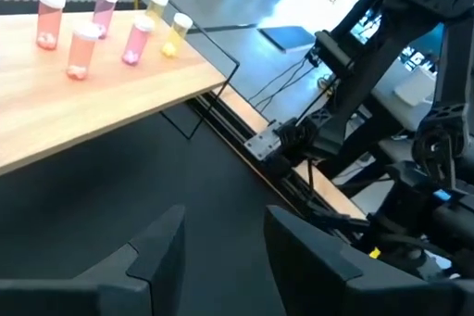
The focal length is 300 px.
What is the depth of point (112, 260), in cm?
6.6
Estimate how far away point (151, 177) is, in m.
0.505
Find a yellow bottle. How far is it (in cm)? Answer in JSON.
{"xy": [182, 21], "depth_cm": 43.2}
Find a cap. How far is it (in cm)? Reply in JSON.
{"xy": [143, 21], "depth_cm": 37.5}
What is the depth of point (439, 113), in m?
0.355
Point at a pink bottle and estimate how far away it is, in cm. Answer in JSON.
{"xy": [44, 17], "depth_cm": 32.7}
